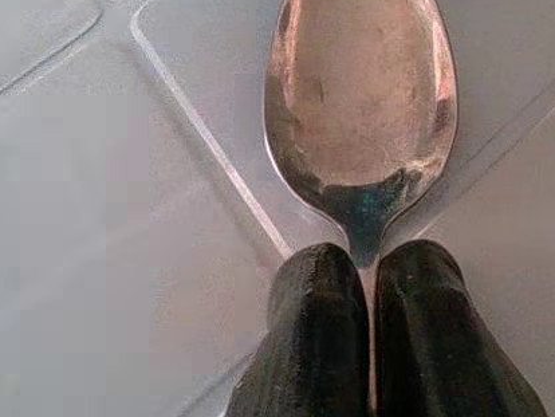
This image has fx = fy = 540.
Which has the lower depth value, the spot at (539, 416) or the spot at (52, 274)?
The spot at (539, 416)
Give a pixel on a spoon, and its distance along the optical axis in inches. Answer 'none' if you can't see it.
(361, 83), 4.6 inches
